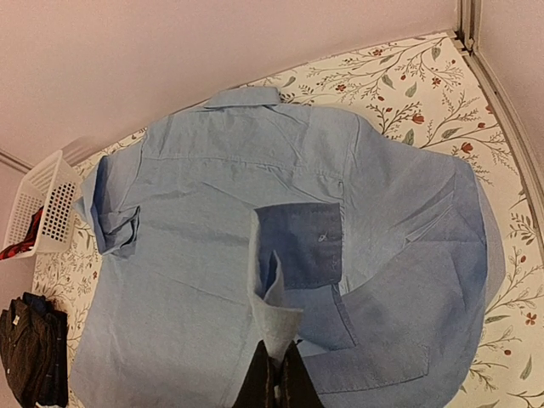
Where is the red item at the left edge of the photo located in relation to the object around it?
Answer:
In the white basket
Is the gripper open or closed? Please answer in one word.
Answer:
Closed
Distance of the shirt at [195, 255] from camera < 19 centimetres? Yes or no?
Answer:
no
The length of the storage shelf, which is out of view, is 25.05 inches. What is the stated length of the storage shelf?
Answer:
25.05 inches
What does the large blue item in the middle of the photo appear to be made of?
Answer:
It appears to be made of woven fabric.
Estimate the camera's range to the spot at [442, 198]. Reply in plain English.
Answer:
It's roughly 28 centimetres from the lens.
